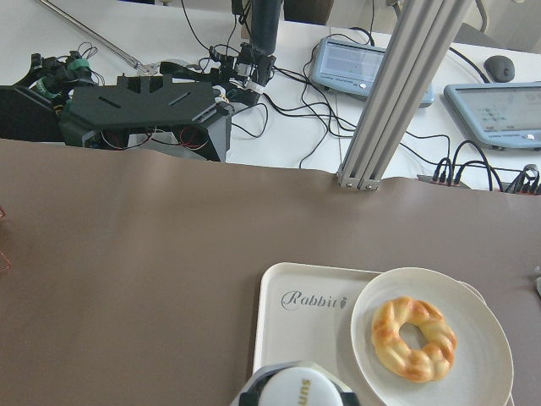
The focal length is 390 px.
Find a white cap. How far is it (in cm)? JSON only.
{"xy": [297, 385], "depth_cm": 16.5}
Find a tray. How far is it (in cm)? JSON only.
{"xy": [307, 300], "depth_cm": 51.5}
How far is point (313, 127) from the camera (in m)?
0.889
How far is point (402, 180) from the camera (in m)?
0.663
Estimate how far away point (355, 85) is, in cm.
94.2
